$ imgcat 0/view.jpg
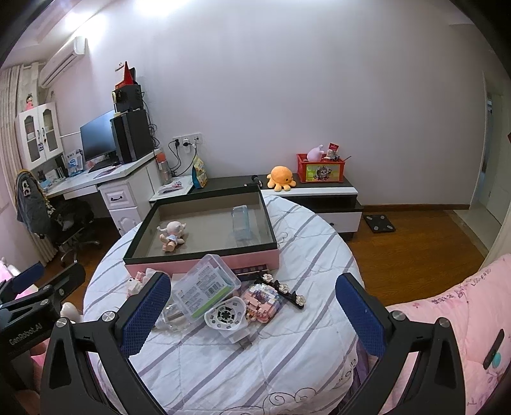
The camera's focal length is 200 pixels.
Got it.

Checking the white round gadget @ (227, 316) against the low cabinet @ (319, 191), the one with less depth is the white round gadget.
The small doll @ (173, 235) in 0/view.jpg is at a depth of forty centimetres.
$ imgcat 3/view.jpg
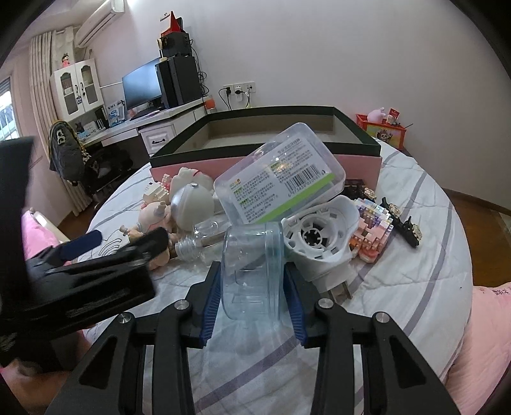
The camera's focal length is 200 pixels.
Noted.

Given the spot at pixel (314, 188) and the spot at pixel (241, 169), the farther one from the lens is the spot at pixel (241, 169).
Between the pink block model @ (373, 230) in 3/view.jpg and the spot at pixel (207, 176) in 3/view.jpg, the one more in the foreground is the pink block model @ (373, 230) in 3/view.jpg.
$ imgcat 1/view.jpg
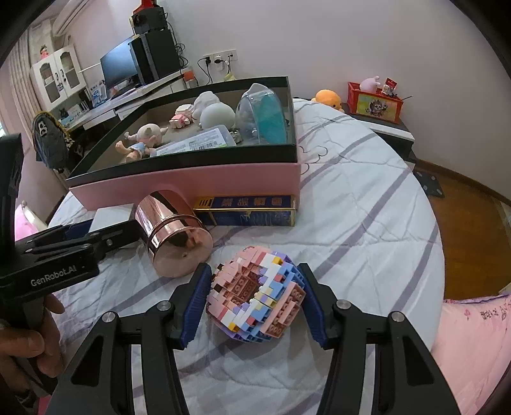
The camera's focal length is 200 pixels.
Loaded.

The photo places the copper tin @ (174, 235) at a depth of eleven centimetres.
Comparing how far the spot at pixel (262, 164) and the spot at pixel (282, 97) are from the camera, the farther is the spot at pixel (282, 97).
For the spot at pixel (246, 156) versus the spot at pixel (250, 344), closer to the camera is the spot at pixel (250, 344).
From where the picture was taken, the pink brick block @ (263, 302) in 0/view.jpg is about twenty-six centimetres away.
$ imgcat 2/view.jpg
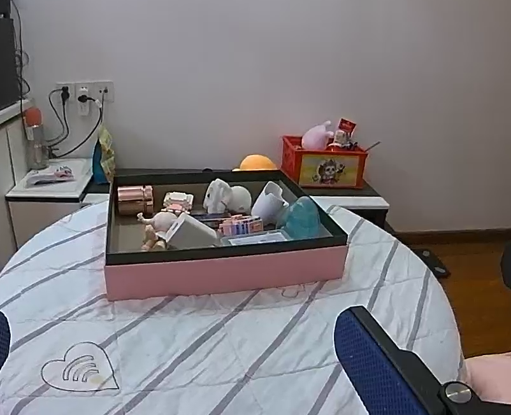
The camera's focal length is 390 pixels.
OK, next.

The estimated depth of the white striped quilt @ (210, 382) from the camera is thirty-one centimetres.
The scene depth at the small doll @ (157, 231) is forty-nine centimetres.
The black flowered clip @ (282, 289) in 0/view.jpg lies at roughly twenty-seven centimetres from the camera.
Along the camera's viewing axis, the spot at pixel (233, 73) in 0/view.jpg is one hundred fourteen centimetres out.
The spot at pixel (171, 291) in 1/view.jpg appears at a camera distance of thirteen centimetres.
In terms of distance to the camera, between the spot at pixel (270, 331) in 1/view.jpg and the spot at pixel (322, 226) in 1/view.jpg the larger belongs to the spot at pixel (322, 226) in 1/view.jpg.
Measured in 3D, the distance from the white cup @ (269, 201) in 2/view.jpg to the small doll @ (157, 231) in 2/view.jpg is sixteen centimetres.
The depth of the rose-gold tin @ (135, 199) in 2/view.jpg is fifty-six centimetres.
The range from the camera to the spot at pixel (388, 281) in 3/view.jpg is twelve centimetres.
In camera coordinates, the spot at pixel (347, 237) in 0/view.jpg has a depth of one hundred thirty-eight centimetres.
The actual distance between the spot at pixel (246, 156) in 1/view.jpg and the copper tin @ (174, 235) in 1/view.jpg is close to seven centimetres.
